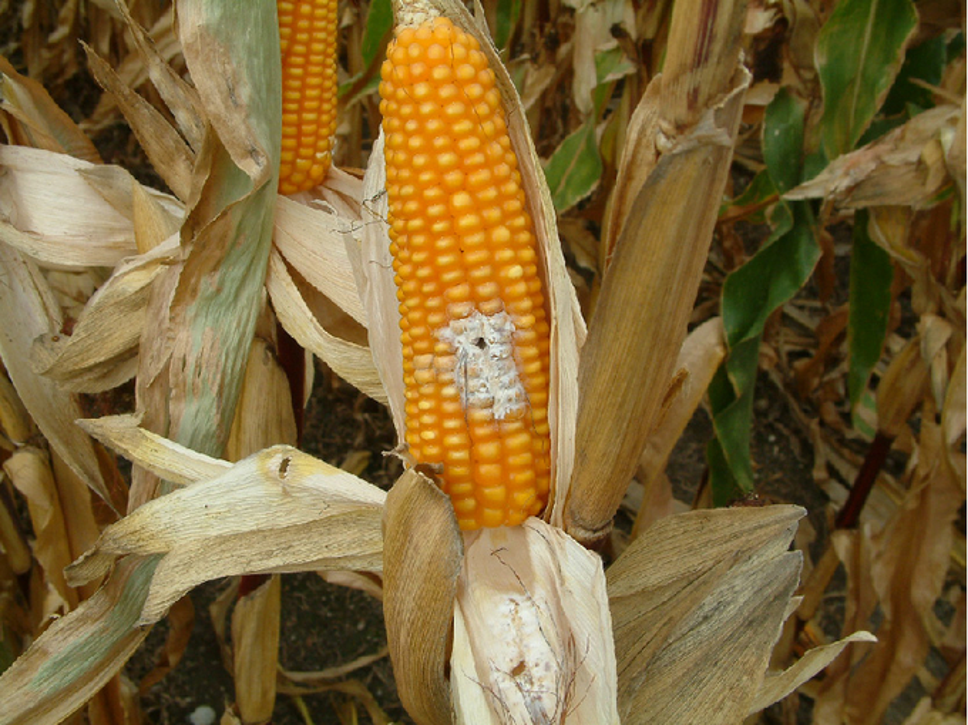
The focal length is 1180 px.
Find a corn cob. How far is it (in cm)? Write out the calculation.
Position in the image: (466, 278)
Endpoints: (432, 22), (496, 522)
Span in pixels = sqrt((496 - 432)^2 + (522 - 22)^2) = 504 px
Physical span: about 16.4 cm
Depth = focal length * physical span / span in pixels = 1180 * 16.4 / 504 = 38.4 cm
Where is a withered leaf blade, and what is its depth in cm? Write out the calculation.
Position in the image: (248, 526)
Endpoints: (69, 569), (382, 500)
Span in pixels = sqrt((382 - 69)^2 + (569 - 500)^2) = 321 px
Physical span: about 11.2 cm
Depth = focal length * physical span / span in pixels = 1180 * 11.2 / 321 = 41.2 cm
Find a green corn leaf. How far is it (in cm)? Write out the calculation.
Position in the image: (760, 301)
Endpoints: (718, 503), (797, 98)
Span in pixels = sqrt((797 - 718)^2 + (503 - 98)^2) = 413 px
Physical span: about 21.2 cm
Depth = focal length * physical span / span in pixels = 1180 * 21.2 / 413 = 60.6 cm
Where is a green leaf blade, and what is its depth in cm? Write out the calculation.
Position in the image: (866, 308)
Endpoints: (854, 408), (866, 212)
Span in pixels = sqrt((866 - 854)^2 + (408 - 212)^2) = 196 px
Physical span: about 11.0 cm
Depth = focal length * physical span / span in pixels = 1180 * 11.0 / 196 = 66.2 cm
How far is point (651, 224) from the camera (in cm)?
33.3
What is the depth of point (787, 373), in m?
0.920
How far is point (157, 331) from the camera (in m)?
0.477
